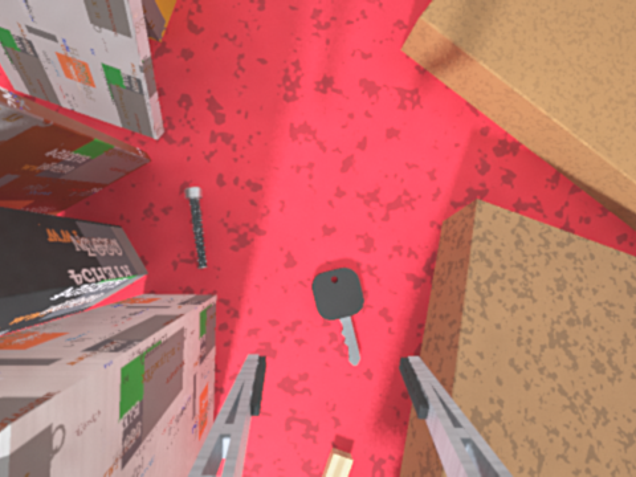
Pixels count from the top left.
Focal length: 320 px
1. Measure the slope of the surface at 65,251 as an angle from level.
90 deg
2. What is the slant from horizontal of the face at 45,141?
79 deg
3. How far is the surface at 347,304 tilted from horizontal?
0 deg
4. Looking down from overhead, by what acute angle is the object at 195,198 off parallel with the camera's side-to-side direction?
82 deg
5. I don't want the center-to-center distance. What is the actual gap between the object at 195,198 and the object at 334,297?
2 in
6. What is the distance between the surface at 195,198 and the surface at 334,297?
4 in
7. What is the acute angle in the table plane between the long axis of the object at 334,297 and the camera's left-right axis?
76 deg
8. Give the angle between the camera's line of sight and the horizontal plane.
83 deg
